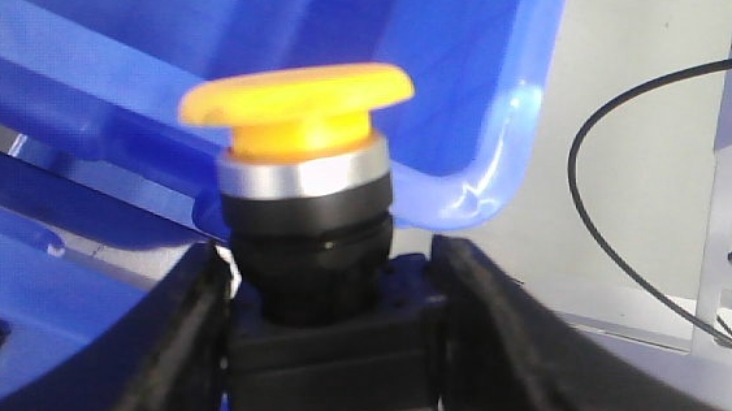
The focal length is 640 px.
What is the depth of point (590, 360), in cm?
7.7
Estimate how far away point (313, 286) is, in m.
0.100
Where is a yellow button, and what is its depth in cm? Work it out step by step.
Pixel: (298, 115)
Opposite edges: (208, 126), (398, 102)
Span in pixels = sqrt((398 - 208)^2 + (126 - 102)^2) = 192 px
True span: about 3.0 cm
Depth = focal length * true span / span in pixels = 640 * 3.0 / 192 = 10.0 cm
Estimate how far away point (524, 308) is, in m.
0.090
